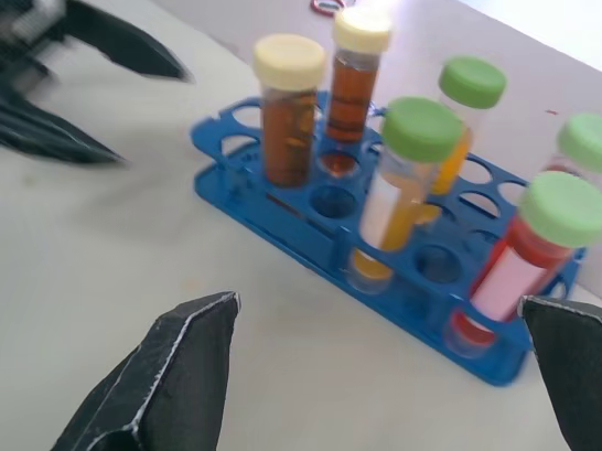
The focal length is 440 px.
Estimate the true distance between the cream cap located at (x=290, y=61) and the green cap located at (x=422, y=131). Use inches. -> Around 2.8 in.
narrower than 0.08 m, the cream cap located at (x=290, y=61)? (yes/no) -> Yes
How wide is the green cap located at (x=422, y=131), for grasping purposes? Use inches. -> Roughly 1.3 in.
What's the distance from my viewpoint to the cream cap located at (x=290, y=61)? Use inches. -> It's 7.9 in away.
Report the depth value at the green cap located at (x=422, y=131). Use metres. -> It's about 0.184 m away.
